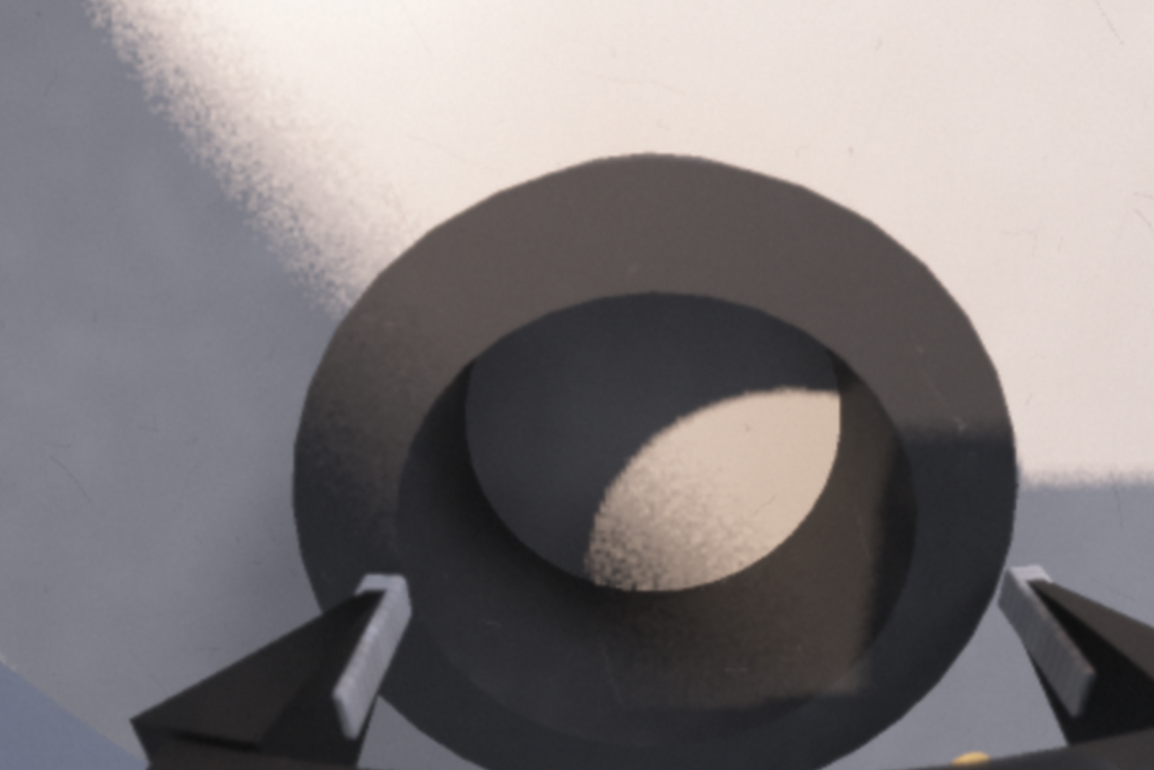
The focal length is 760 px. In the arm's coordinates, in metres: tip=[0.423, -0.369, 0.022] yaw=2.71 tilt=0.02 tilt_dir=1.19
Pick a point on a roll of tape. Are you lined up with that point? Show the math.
Roll of tape: at (726, 643)
Going straight down, the gripper lands at: (694, 460)
Gap right in the picture ≈ 0.005 m
Gap up in the picture ≈ -0.028 m
Picture right, in the arm's axes = (cos(yaw), sin(yaw)) = (cos(2.71), sin(2.71)) = (-0.908, 0.418)
Picture up, in the arm's axes = (-sin(yaw), cos(yaw)) = (-0.418, -0.908)
Move = gap right × picture right + gap up × picture up = 0.005 × (-0.908, 0.418) + (-0.028) × (-0.418, -0.908) = (0.007, 0.028) m
New position = tip + move = (0.423, -0.369) + (0.007, 0.028) = (0.430, -0.341) m
Distance to move = √(0.007² + 0.028²) = 0.029 m
Lined up (within 0.02 m)? 0.029 ≥ 0.02, so no
